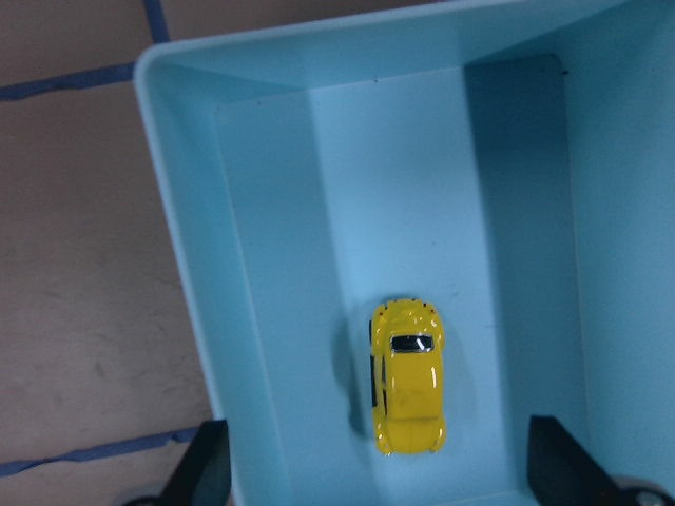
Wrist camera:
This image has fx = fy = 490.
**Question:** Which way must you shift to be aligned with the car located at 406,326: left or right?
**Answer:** Right.

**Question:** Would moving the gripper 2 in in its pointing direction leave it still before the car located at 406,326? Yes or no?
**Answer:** Yes.

